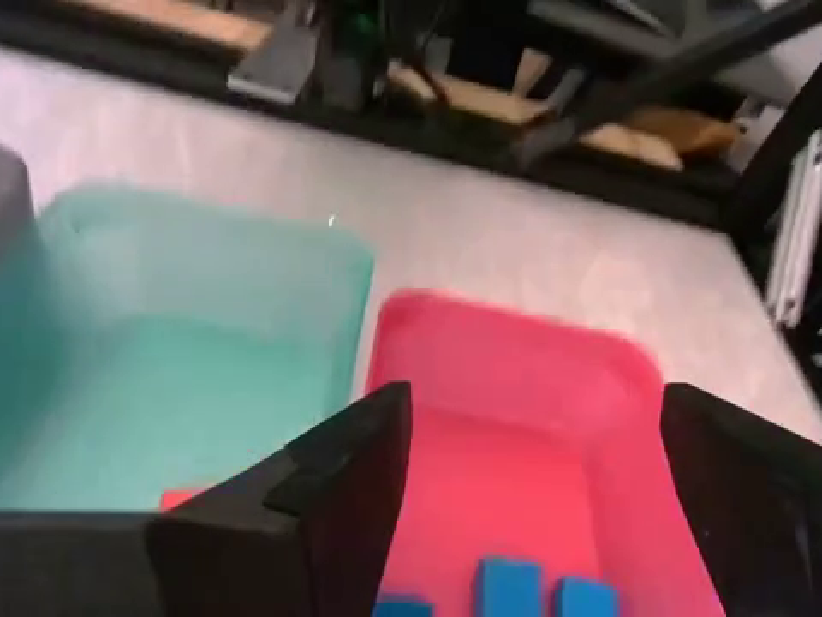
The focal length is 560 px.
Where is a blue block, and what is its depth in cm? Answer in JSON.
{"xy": [509, 580], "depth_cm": 21.6}
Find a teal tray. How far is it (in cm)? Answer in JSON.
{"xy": [141, 357], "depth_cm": 25.0}
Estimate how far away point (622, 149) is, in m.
0.552
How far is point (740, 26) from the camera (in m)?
0.399
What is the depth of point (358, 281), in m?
0.255
